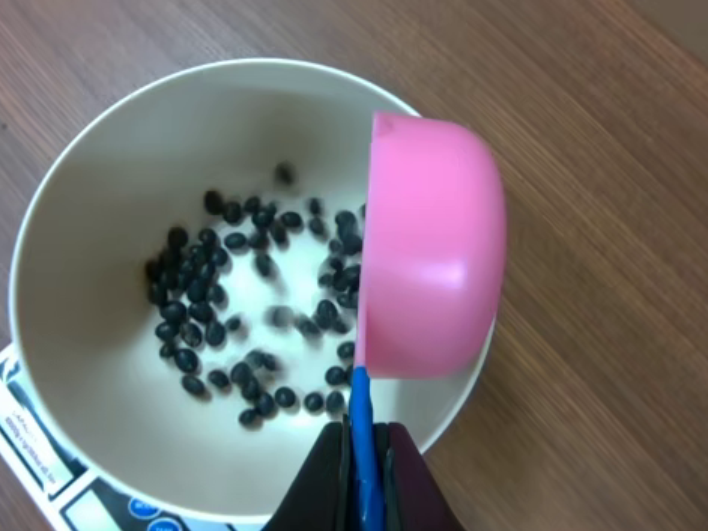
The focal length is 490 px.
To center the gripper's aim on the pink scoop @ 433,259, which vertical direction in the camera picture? Head up to aim at the pink scoop @ 433,259.
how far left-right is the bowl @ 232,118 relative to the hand Maybe 58mm left.
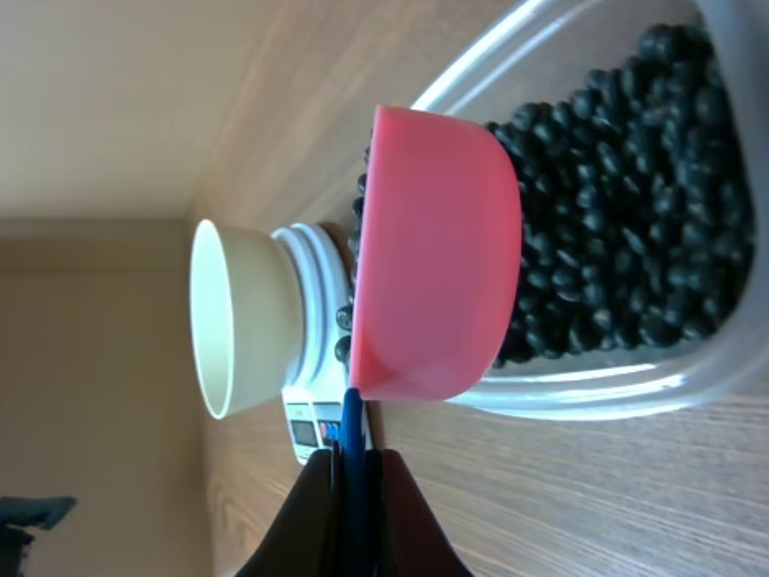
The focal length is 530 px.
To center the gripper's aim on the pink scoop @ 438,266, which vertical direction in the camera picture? Head up to aim at the pink scoop @ 438,266.
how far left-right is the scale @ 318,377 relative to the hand Maybe 35mm left.
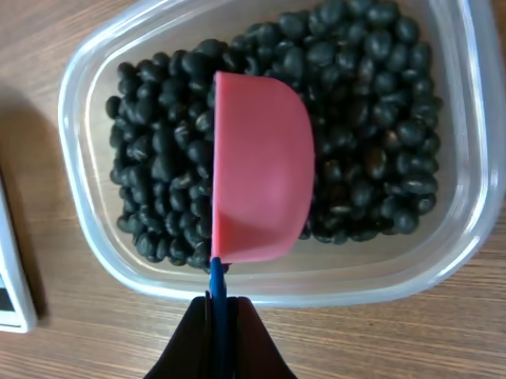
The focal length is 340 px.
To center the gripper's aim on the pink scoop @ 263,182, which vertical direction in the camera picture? Head up to aim at the pink scoop @ 263,182.
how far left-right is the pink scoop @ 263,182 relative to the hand Maybe 13mm right.
